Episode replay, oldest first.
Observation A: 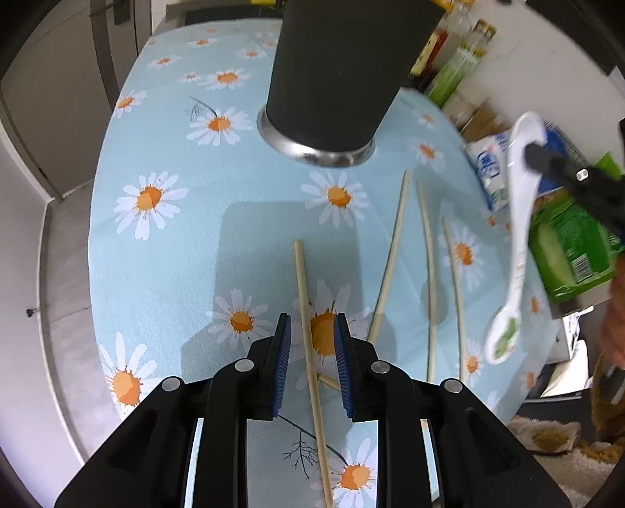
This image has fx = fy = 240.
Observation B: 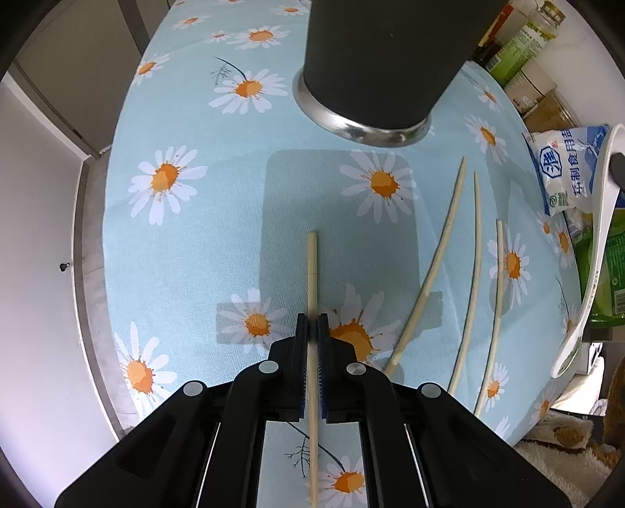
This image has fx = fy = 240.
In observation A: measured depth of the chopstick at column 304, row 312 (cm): 14.6
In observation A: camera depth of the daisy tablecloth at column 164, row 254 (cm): 13.7
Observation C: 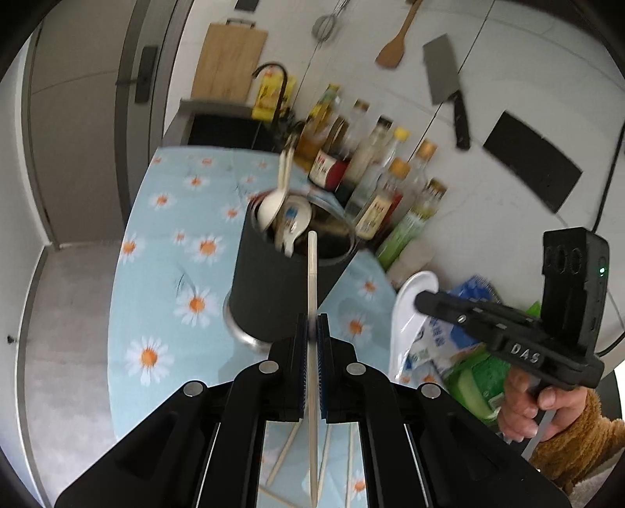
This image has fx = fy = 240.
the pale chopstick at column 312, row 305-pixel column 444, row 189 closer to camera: pale chopstick at column 312, row 305
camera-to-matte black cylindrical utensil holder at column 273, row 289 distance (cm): 20.5
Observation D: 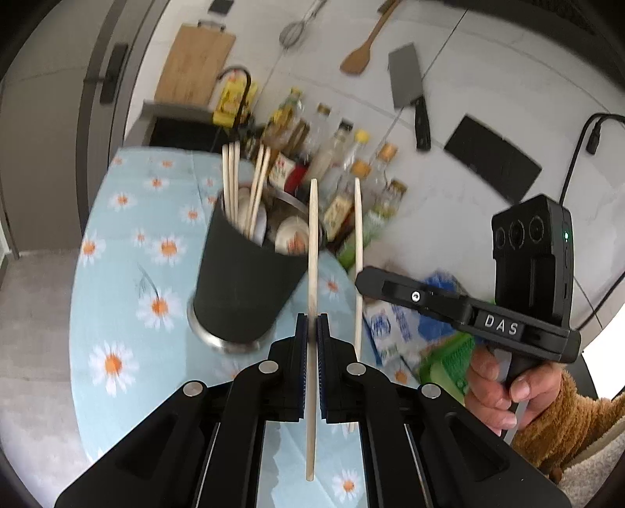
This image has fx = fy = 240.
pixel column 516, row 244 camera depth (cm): 13.9
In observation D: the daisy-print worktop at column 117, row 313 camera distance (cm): 21.1
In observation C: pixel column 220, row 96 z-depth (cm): 81.8
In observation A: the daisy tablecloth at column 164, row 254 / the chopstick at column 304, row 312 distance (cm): 10.0
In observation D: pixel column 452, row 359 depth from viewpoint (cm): 32.5
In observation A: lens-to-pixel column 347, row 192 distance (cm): 19.0
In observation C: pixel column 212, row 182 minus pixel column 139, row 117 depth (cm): -25.2
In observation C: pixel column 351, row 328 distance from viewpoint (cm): 35.4
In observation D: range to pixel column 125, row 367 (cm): 17.7
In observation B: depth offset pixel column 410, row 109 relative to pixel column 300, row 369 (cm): 4.8
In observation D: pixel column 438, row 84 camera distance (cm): 34.4
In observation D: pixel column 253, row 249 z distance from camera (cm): 17.2
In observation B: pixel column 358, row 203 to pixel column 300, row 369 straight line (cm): 10.4
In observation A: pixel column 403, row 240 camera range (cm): 18.6
